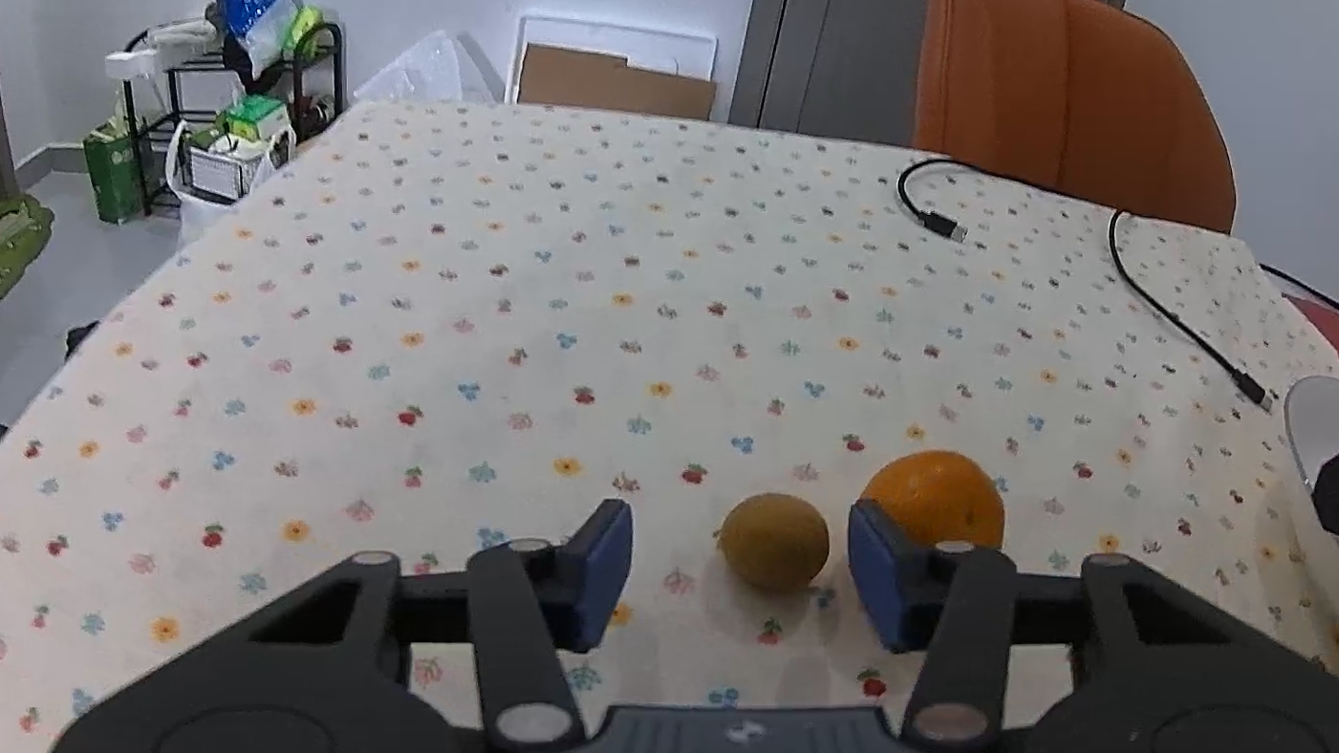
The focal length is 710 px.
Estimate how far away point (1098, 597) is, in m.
0.081
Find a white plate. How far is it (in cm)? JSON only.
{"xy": [1327, 414], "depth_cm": 26.2}
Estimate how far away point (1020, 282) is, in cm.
35.6
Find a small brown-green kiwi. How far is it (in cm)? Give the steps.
Pixel: (775, 543)
Opposite edges: (738, 503), (813, 577)
Span in pixels = sqrt((813 - 738)^2 + (577 - 503)^2) = 105 px
Real span ≈ 2.7 cm
Depth = focal length * real span / span in pixels = 710 * 2.7 / 105 = 18.3 cm
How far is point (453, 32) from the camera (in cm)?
148.1
